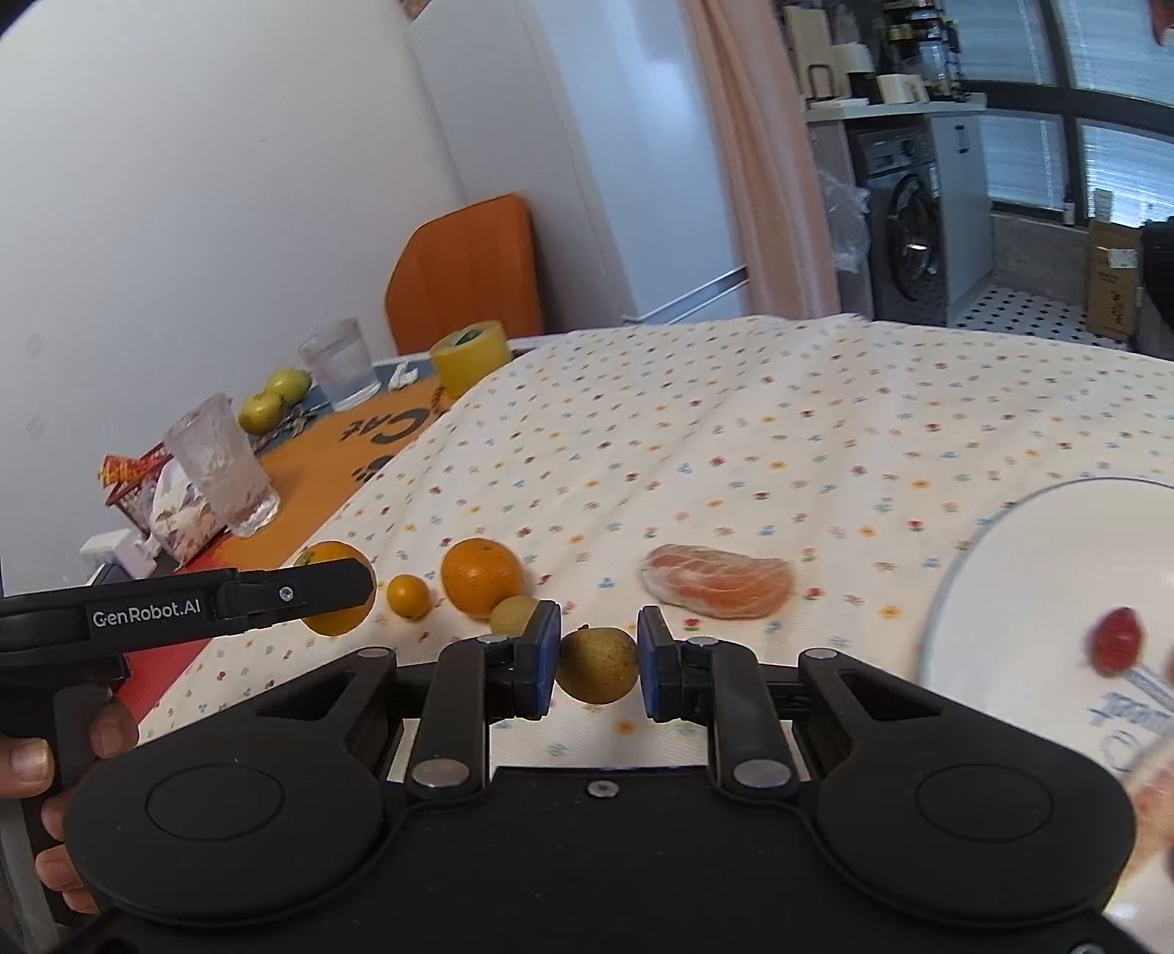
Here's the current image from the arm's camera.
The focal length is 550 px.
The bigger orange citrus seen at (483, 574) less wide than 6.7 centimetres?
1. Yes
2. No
1. Yes
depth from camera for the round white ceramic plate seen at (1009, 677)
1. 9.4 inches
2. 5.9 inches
2. 5.9 inches
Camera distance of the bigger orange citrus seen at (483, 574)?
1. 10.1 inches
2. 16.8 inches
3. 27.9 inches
1. 10.1 inches
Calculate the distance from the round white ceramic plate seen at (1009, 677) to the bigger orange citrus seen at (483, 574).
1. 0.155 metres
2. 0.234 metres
2. 0.234 metres
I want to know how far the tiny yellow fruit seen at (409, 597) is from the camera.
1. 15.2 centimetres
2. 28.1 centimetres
2. 28.1 centimetres
